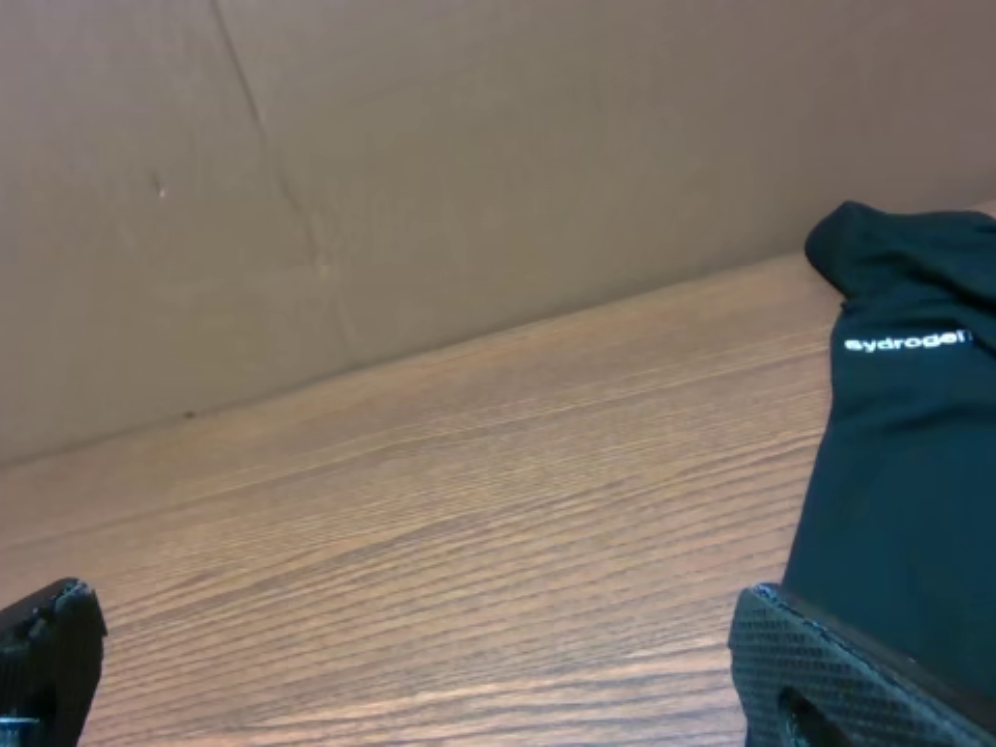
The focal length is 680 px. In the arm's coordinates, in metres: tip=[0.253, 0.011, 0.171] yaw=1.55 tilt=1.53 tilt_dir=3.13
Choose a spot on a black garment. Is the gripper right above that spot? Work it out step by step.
Black garment: pixel (941, 540)
Going straight down, the gripper lands: below the picture
Offset right in the picture ~ 0.178 m
Offset up in the picture ~ 0.154 m
Picture right, in the arm's axes = (cos(yaw), sin(yaw)) = (cos(1.55), sin(1.55)) = (0.021, 1.000)
Picture up, in the arm's axes = (-sin(yaw), cos(yaw)) = (-1.000, 0.021)
Move = offset right * picture right + offset up * picture up = 0.178 * (0.021, 1.000) + 0.154 * (-1.000, 0.021) = (-0.150, 0.181) m
Target = tip + move = (0.253, 0.011) + (-0.150, 0.181) = (0.103, 0.192) m
Length of the move = sqrt((-0.150)**2 + 0.181**2) = 0.235 m
Lined up (within 0.02 m)? 0.235 >= 0.02, so no
